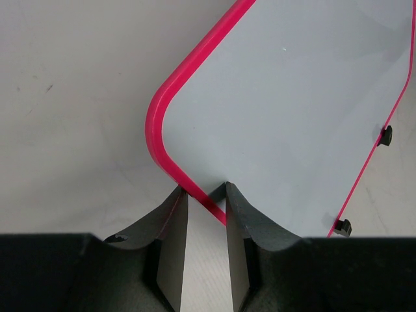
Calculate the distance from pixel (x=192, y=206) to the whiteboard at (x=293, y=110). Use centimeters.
About 15.9 centimeters, straight-line.
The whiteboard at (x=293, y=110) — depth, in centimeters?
Looks like 18.6 centimeters.
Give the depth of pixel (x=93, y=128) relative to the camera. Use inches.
10.8 inches, roughly.
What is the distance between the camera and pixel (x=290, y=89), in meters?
I'd estimate 0.179 meters.
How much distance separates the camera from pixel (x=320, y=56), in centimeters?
Approximately 19.6 centimeters.
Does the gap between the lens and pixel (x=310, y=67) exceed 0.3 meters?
no
